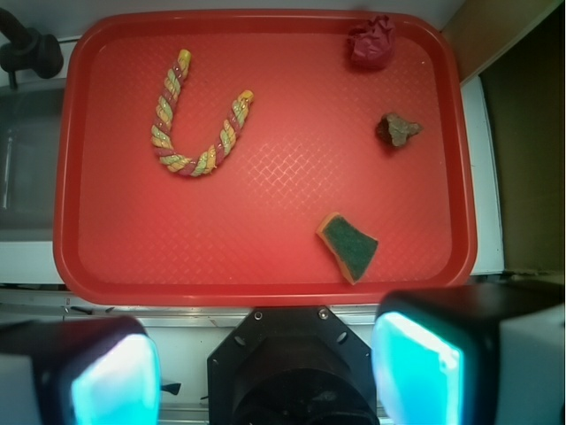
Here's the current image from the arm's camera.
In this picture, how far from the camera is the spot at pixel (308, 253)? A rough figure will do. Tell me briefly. The camera is 0.29 metres from the spot at pixel (308, 253).
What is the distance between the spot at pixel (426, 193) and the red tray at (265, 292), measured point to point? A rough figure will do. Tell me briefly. Estimated: 0.20 metres.
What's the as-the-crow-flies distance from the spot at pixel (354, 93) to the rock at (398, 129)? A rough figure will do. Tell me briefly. roughly 0.07 metres
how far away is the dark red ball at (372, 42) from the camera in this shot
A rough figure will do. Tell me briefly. Approximately 0.28 metres.
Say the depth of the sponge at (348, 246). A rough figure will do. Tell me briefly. Estimated at 0.26 metres.
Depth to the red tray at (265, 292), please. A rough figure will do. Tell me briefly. The depth is 0.28 metres.
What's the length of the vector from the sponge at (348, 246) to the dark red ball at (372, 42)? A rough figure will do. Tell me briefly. Somewhere around 0.20 metres.
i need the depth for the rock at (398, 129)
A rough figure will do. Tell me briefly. 0.28 metres, roughly.
